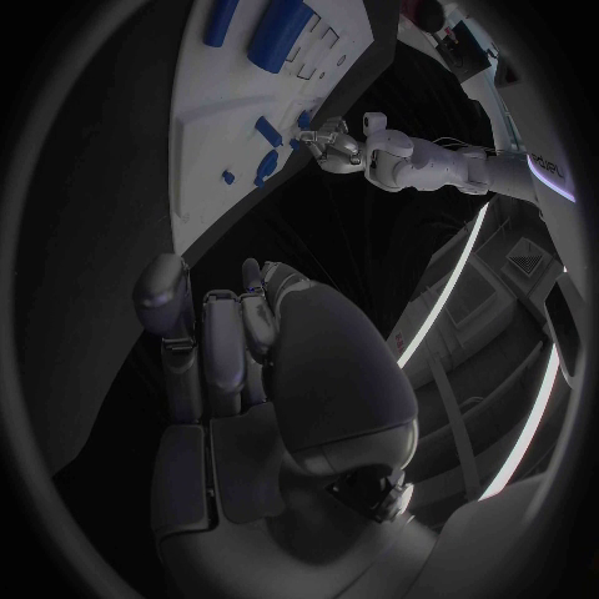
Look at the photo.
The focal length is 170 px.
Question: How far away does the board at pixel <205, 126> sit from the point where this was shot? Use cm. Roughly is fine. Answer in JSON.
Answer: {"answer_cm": 11}

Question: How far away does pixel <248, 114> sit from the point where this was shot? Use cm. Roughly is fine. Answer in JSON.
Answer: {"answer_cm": 14}

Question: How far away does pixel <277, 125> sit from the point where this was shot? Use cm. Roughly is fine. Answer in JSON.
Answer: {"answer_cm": 23}

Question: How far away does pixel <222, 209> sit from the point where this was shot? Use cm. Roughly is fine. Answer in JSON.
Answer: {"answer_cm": 31}

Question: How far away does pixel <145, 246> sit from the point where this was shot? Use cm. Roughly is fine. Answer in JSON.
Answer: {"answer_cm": 15}

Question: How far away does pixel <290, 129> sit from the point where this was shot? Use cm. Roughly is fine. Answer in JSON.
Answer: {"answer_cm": 28}

